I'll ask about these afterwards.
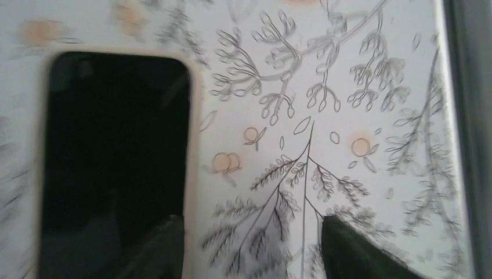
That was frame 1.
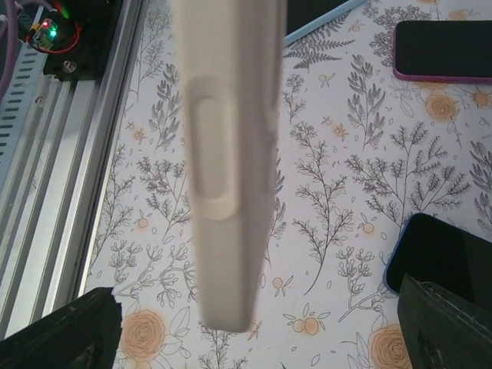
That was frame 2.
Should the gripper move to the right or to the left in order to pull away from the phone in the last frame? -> left
